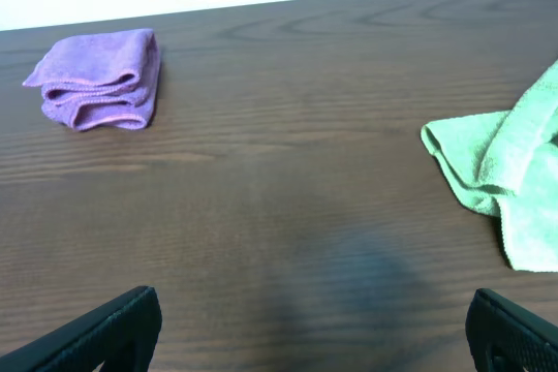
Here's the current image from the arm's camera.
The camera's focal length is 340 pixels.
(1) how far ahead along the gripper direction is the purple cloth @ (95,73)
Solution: 277 millimeters.
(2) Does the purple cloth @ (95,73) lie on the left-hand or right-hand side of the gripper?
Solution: Left.
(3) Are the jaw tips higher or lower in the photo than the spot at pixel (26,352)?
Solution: Higher.
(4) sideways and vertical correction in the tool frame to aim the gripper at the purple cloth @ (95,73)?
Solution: 215 millimeters to the left, then 27 millimeters up.
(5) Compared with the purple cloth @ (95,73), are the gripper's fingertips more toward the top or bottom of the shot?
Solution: Bottom.
